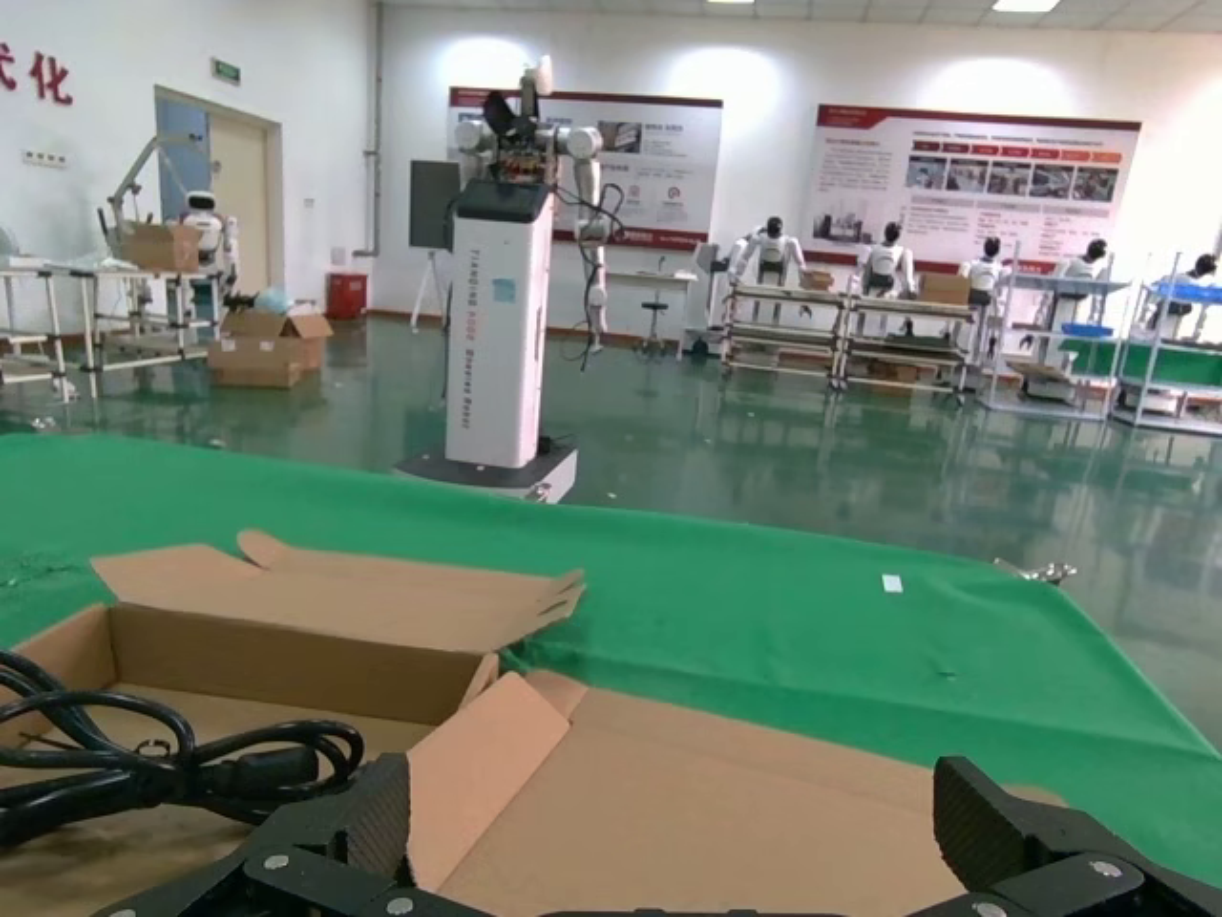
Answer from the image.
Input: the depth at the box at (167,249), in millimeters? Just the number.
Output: 4585
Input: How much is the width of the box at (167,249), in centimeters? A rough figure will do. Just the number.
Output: 29
